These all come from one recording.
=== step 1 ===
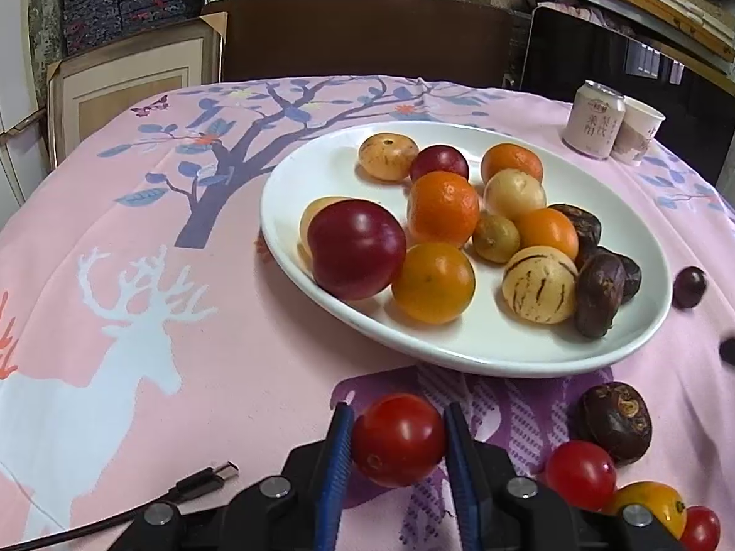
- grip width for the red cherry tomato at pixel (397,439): 1.1 inches
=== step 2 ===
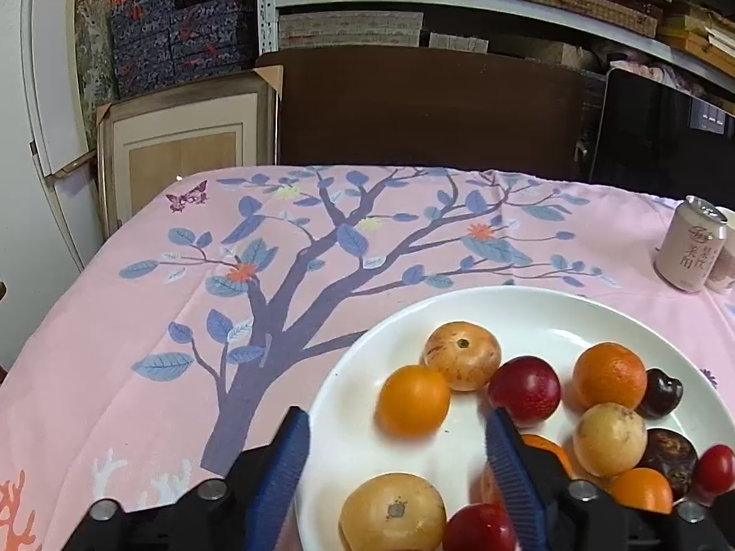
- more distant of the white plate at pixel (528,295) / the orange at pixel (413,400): The white plate
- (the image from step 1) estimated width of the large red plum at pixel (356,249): 1.5 inches
